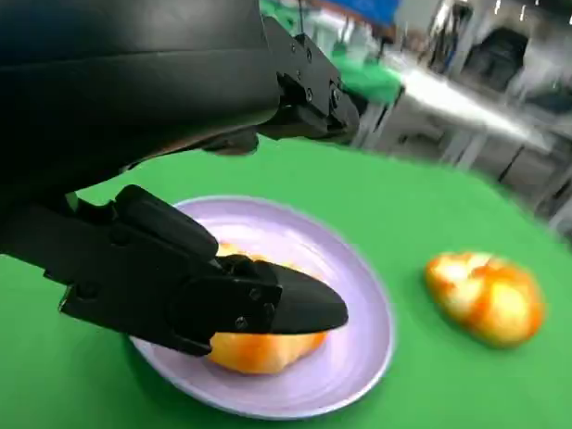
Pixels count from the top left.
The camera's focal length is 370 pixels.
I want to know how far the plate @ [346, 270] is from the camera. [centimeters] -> 31.6 centimeters.
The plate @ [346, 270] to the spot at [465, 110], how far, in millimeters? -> 1032 millimeters.
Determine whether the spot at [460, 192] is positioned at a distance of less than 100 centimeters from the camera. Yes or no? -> Yes.
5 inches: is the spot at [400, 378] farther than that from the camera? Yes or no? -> Yes.
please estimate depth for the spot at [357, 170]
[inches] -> 22.2 inches.
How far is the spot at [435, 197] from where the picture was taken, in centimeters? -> 56.9 centimeters.
